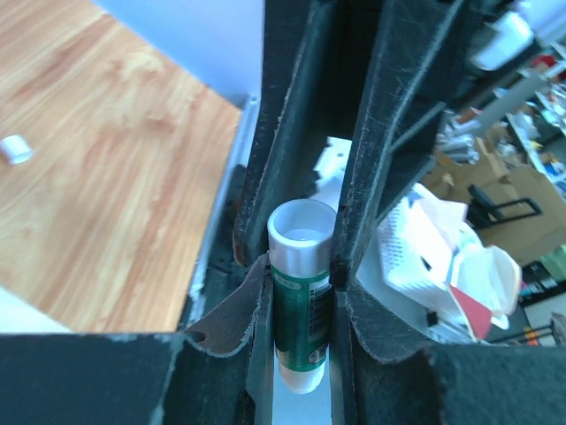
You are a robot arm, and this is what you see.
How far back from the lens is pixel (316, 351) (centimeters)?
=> About 12.1 cm.
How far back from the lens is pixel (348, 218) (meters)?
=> About 0.096 m.
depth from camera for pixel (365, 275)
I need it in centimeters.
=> About 70.7 cm.
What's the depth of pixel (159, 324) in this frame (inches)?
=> About 16.5 in.
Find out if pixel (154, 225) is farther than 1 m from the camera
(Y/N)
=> N.
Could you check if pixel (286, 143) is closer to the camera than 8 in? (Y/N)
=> Y.
